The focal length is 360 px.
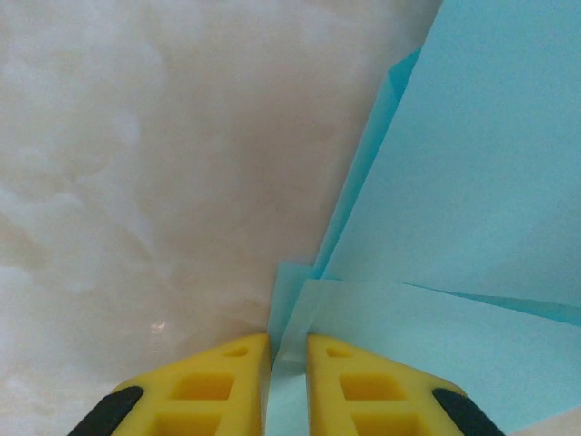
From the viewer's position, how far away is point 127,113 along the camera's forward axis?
0.246ft

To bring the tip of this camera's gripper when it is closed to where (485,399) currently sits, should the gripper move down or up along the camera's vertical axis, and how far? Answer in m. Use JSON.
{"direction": "down", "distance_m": 0.018}

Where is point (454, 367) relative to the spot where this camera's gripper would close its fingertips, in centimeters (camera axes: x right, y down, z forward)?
(4.7, 0.7, 0.6)

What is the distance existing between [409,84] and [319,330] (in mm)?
62

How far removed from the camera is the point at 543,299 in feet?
0.31

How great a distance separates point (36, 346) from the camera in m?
0.09

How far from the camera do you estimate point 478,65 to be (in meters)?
0.08

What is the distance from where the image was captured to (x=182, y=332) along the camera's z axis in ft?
0.30

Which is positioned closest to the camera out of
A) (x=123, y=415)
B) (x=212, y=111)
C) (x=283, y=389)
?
(x=123, y=415)

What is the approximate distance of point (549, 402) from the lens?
106 mm

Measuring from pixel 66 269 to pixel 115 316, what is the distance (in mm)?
16

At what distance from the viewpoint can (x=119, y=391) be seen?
0.06 m

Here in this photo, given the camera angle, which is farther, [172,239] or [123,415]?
[172,239]

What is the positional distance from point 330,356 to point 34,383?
7.7 cm

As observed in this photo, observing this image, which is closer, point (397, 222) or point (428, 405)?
point (428, 405)

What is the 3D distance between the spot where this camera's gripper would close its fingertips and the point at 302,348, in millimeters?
4

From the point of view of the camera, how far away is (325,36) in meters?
0.07

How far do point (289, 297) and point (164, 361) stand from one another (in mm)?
37

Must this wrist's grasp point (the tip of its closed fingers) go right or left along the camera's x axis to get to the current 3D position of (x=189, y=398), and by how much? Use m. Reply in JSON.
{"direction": "left", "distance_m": 0.020}

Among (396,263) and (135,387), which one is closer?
(135,387)

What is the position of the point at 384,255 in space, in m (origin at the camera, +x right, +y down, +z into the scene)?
(0.024, 0.008, 0.087)

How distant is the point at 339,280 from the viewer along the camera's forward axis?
88 mm

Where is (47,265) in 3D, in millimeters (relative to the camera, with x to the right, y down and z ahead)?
(-56, 10, 83)

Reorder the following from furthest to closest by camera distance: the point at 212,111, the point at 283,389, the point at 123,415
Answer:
the point at 283,389 → the point at 212,111 → the point at 123,415

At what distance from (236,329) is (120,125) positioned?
0.181 feet

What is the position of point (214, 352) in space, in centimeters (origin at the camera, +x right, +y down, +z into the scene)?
(-1.5, 2.9, 7.8)
